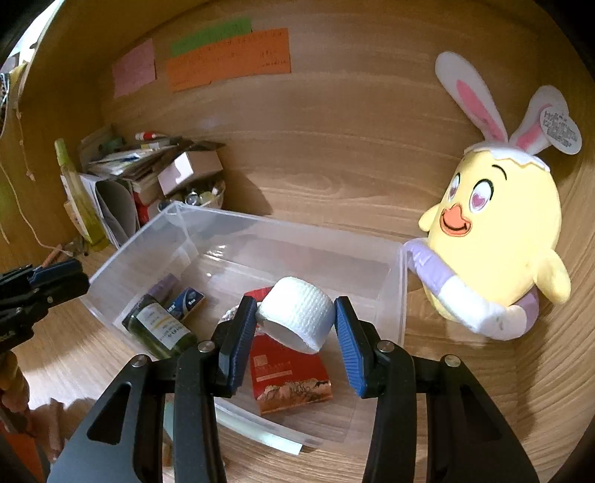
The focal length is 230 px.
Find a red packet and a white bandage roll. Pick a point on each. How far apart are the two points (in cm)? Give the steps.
Red packet: pixel (290, 375), depth ≈ 14.6 cm
White bandage roll: pixel (298, 316), depth ≈ 10.2 cm
Difference in the image plane ≈ 6.1 cm
Depth difference = 14.6 - 10.2 = 4.4 cm
Total distance = sqrt(difference in the image plane^2 + depth difference^2) = sqrt(6.1^2 + 4.4^2) = 7.5 cm
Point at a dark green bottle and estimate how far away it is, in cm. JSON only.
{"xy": [160, 331], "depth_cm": 15.4}
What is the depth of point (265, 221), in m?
0.213
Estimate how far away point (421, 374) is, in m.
0.065
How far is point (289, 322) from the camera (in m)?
0.101
